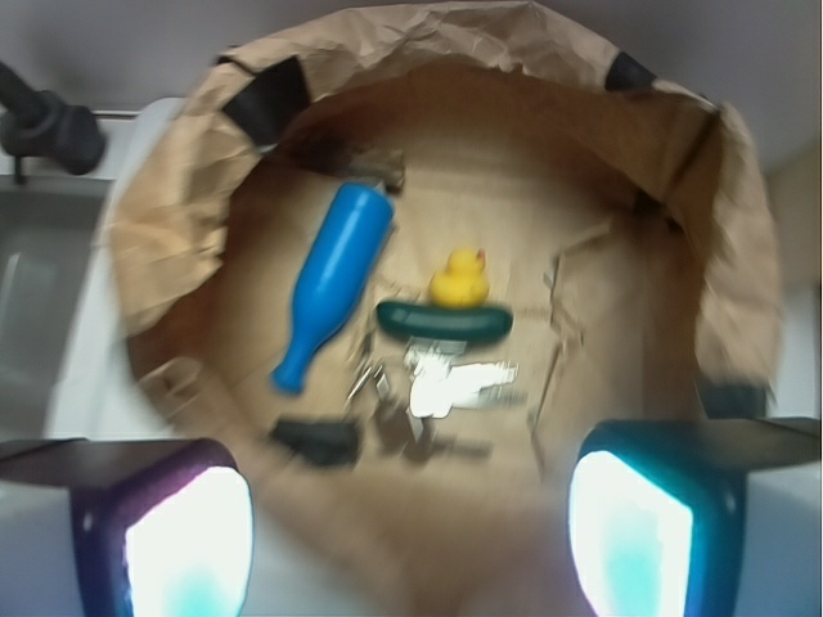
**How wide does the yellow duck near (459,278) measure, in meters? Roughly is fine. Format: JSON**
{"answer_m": 0.03}

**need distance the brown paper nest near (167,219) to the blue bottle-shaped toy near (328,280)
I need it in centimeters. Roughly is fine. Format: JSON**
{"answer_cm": 8}

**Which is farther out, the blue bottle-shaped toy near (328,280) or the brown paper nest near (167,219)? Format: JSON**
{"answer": "blue bottle-shaped toy"}

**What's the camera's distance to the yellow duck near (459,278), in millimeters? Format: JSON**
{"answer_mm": 223}

